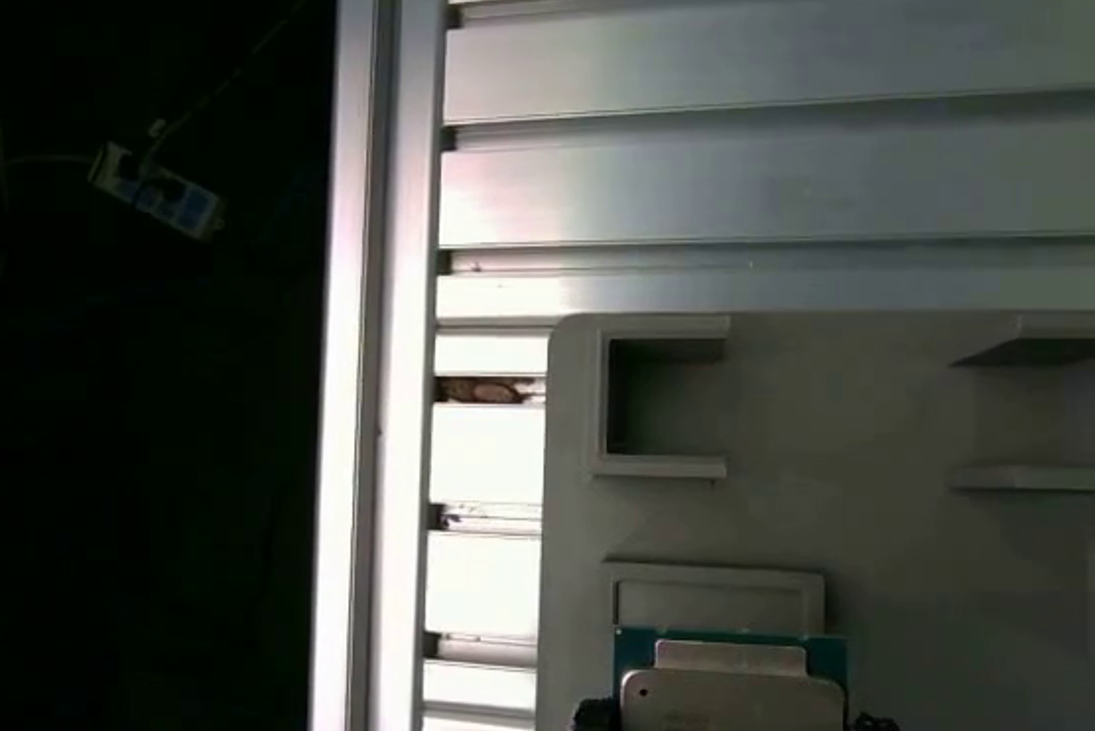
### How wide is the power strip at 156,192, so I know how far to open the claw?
68 mm.

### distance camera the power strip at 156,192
1116 mm.

